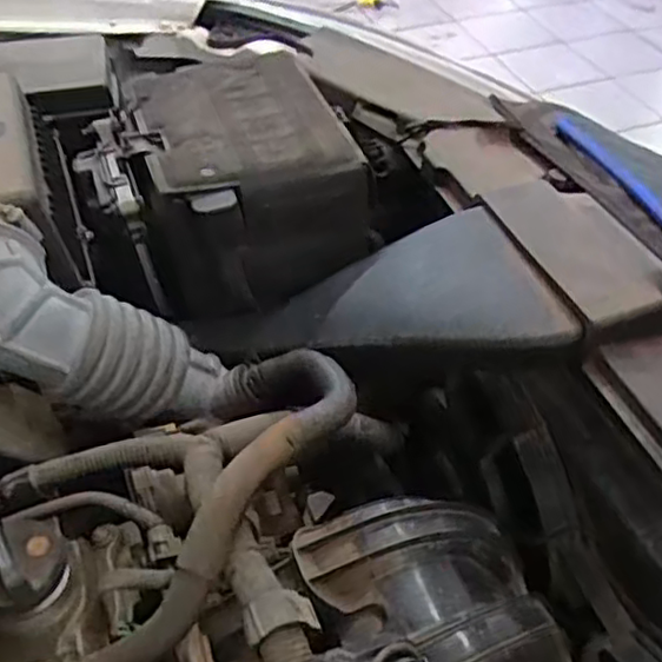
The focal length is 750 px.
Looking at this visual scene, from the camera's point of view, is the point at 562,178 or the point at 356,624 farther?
the point at 562,178

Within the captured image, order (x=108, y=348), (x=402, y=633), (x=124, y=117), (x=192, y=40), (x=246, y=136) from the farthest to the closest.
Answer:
(x=192, y=40)
(x=124, y=117)
(x=246, y=136)
(x=108, y=348)
(x=402, y=633)

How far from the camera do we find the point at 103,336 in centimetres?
55.1

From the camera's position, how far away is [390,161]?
32.56 inches

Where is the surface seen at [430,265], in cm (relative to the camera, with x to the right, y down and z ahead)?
(8.3, -5.4, 61.7)

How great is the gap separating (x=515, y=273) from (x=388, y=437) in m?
0.168

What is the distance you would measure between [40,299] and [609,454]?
43.7cm

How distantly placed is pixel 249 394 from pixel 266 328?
63mm

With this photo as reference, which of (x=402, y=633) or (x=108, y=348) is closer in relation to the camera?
(x=402, y=633)

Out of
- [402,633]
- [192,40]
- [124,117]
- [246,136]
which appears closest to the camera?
[402,633]

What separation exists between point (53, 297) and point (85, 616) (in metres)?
0.215

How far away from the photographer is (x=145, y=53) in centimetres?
95.1

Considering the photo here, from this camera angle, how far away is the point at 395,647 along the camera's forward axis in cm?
36.5

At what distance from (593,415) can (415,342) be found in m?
0.164

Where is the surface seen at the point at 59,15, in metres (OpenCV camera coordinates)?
(-0.321, -0.375, 0.962)

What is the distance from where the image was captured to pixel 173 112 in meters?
0.727

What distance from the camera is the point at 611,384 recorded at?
533mm

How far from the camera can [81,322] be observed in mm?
547

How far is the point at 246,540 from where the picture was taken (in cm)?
43.0

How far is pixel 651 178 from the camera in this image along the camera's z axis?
2.425 feet

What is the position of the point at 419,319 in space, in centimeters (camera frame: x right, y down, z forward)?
(7.1, -0.9, 58.8)

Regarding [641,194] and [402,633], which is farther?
[641,194]

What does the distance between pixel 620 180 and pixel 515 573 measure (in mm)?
419
